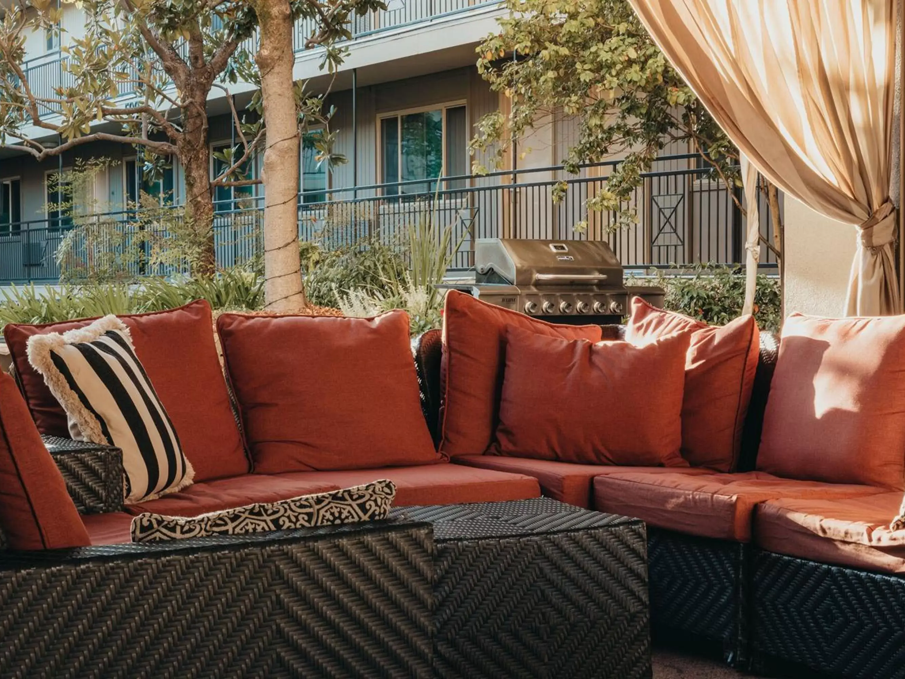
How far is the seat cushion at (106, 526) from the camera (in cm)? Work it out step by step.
Endpoints: (82, 521), (132, 517)
True span ≈ 11.4 cm
Span in the image = √((132 - 82)² + (521 - 517)²) = 50 px
Focal length ≈ 1050 px
Distance = focal length · true span / span in the image = 1050 · 11.4 / 50 = 239.4 cm
